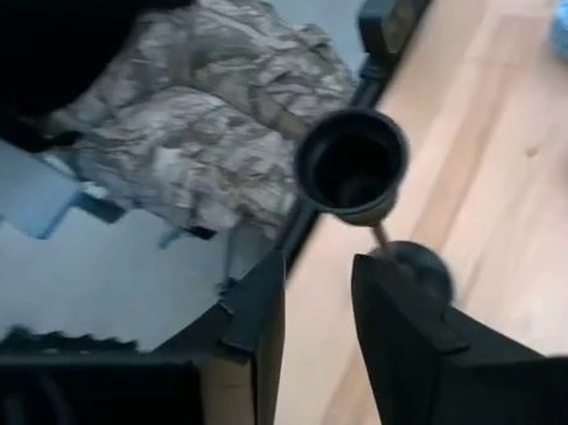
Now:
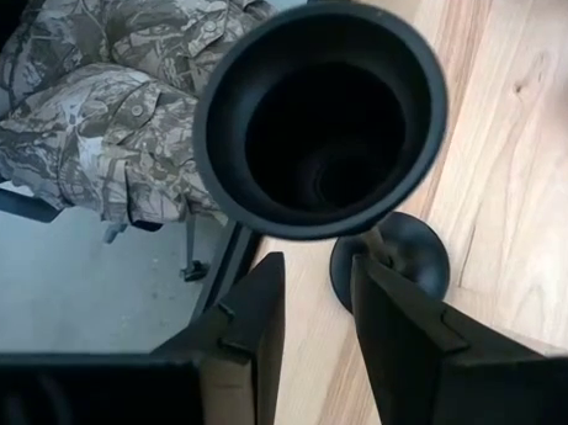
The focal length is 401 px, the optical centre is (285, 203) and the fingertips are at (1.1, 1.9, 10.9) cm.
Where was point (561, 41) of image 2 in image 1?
out of view
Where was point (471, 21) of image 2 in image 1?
[496, 95]
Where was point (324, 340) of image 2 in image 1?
[338, 345]
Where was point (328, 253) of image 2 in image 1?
[351, 271]
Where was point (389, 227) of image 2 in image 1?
[407, 253]
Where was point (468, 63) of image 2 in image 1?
[490, 129]
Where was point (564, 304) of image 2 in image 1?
[550, 336]
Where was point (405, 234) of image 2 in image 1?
[421, 262]
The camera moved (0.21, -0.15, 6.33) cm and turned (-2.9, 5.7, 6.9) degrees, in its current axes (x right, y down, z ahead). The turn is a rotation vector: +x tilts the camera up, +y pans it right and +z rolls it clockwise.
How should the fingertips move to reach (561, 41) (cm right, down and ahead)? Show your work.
Match in image 1: out of view, so can't triangulate
Depth ~ 24.3 cm
Right of the camera ~ 16.9 cm
Down from the camera ~ -9.9 cm
From the fingertips = (right, down, depth) - fingertips = (16.9, -9.9, 24.3) - (1.1, 1.9, 10.9) = (15.8, -11.8, 13.4) cm
If I closed now, would that point be between the fingertips? no
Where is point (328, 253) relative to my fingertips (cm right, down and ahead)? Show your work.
Match in image 1: (351, 271)
Lens distortion: small, but the shift is too small to rely on once the turn is undone
Depth ~ 24.9 cm
Right of the camera = (x - centre x) * depth / focal length = (328 - 285) * 24.9 / 401 = 2.7 cm
Down from the camera = (y - centre y) * depth / focal length = (253 - 203) * 24.9 / 401 = 3.1 cm
From the fingertips = (right, down, depth) - fingertips = (2.7, 3.1, 24.9) - (1.1, 1.9, 10.9) = (1.6, 1.2, 14.0) cm
If I closed now, would that point be between the fingertips? no
